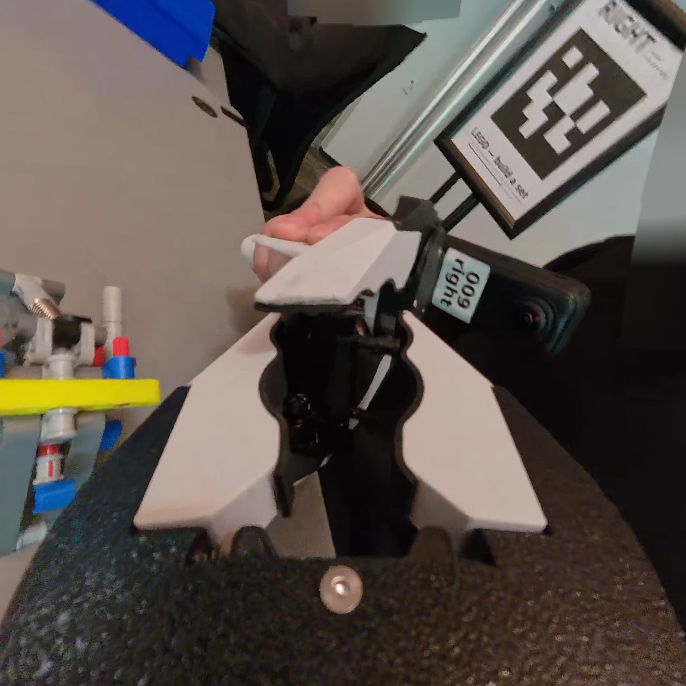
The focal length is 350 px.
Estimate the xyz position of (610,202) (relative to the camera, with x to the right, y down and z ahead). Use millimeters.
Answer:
(1725, -903, 2256)

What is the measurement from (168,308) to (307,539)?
166 mm

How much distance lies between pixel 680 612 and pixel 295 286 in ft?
0.737

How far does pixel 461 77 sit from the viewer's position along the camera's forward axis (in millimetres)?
3335

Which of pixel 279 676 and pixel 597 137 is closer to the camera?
pixel 279 676

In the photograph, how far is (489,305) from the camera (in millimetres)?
205

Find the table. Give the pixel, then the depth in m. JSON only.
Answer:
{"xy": [87, 161], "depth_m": 0.258}

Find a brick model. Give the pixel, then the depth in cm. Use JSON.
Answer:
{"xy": [33, 389], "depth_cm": 9.7}

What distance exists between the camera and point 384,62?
96.0 cm

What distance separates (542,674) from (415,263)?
157 millimetres

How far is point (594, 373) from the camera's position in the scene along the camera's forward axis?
0.762 feet

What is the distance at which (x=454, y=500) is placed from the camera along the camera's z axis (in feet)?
0.214

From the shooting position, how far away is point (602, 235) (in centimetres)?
225.9

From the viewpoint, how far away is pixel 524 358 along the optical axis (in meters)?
0.269

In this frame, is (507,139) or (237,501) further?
(507,139)

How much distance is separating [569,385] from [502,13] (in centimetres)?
416.1

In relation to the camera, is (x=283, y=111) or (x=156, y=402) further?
(x=283, y=111)

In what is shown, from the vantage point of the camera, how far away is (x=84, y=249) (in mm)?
211

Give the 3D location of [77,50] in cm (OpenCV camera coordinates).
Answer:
(-25.4, -27.9, 33.9)
